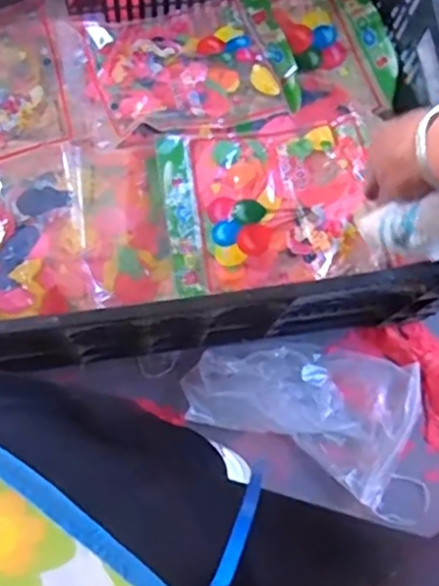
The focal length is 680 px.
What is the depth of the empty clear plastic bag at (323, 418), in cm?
73.2
